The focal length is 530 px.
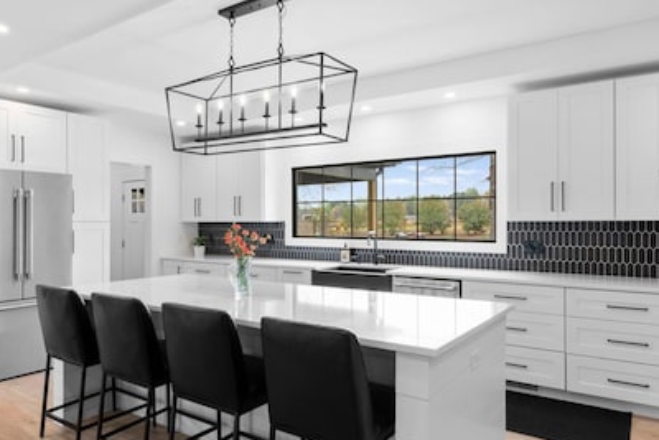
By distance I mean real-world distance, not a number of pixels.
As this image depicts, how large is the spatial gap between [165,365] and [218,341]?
0.67m

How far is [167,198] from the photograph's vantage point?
650 centimetres

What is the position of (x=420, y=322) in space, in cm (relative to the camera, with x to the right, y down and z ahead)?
(40, 46, 238)

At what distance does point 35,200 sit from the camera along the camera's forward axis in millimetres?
4441

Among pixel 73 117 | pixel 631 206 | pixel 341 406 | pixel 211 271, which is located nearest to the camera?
pixel 341 406

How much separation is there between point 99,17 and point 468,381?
8.67ft

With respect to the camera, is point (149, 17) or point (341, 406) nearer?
point (341, 406)

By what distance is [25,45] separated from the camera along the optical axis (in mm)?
3236

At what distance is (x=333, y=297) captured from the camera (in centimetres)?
311

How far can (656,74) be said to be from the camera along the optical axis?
3873 mm

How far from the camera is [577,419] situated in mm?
3615

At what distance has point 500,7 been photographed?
11.0 ft

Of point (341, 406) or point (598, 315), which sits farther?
point (598, 315)

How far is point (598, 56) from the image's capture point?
12.7 ft

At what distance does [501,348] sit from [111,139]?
4.67 metres

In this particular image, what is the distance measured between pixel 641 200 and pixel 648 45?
1.04 m

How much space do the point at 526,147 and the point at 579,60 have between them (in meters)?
0.74

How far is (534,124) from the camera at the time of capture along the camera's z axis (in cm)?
432

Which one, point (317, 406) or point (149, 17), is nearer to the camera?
point (317, 406)

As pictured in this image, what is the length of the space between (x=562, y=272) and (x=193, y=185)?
4258 mm

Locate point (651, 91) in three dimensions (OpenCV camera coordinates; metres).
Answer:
(2.22, -0.88, 3.89)

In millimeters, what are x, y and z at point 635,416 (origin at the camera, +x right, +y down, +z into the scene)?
(2072, 1342, 3707)

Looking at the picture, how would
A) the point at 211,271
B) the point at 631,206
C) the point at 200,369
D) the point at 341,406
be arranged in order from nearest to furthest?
the point at 341,406 → the point at 200,369 → the point at 631,206 → the point at 211,271
